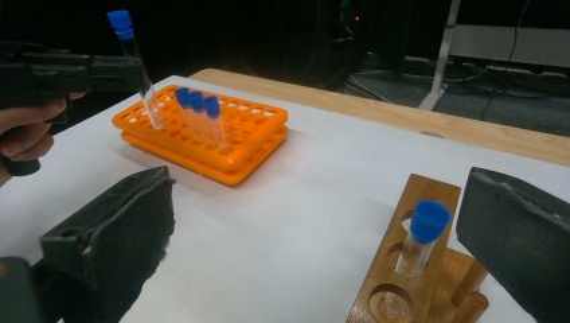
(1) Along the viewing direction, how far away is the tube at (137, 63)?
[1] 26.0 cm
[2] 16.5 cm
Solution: 1
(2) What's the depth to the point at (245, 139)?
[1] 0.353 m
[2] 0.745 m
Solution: 1
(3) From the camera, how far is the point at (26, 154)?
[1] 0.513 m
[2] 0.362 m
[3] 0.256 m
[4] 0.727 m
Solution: 3
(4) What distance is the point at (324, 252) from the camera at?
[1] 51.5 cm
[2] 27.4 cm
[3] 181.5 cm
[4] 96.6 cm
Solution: 2
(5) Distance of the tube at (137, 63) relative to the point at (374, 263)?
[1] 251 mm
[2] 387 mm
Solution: 1
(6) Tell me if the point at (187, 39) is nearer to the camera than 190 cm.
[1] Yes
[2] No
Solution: 1
